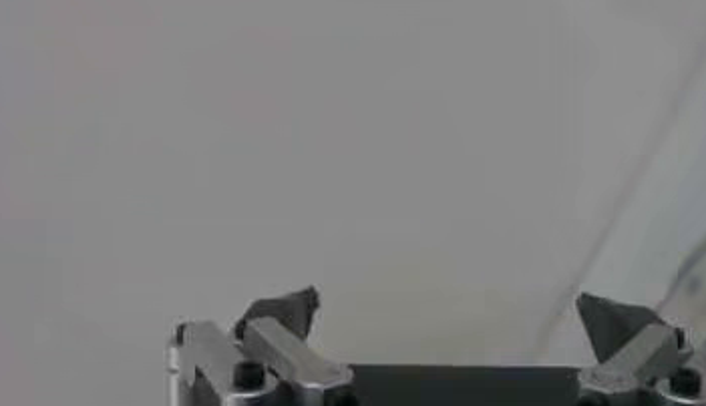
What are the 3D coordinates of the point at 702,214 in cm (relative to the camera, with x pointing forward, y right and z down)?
(47.6, 26.4, 0.9)

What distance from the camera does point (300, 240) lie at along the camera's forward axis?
705mm

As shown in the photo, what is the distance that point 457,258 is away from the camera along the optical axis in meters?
0.689

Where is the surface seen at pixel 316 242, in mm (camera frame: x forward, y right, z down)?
(704, -36, 40)

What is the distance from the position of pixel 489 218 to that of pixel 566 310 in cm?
11.8

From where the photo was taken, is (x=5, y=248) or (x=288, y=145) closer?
(x=288, y=145)

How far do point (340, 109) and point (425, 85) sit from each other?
0.291ft

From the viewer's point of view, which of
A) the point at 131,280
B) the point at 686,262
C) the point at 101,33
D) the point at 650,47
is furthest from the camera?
the point at 131,280

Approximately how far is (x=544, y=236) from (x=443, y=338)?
0.153 meters

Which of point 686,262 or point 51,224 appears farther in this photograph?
point 51,224

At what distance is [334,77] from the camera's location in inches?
26.05

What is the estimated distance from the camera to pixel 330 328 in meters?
0.724

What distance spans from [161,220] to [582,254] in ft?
1.436

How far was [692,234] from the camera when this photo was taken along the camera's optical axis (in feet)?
1.578

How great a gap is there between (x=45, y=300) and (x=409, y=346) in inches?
15.56

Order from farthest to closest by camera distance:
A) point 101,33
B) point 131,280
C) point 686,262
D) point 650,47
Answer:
point 131,280, point 101,33, point 650,47, point 686,262

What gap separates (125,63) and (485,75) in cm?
36.3

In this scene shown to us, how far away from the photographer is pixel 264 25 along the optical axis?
0.658 m

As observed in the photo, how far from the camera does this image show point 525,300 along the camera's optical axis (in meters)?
0.690

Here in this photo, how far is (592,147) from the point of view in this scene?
0.646 metres

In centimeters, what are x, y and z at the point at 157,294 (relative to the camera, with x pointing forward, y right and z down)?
(74.0, -20.4, 9.5)

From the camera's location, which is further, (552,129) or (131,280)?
(131,280)

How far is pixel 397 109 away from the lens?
662 mm
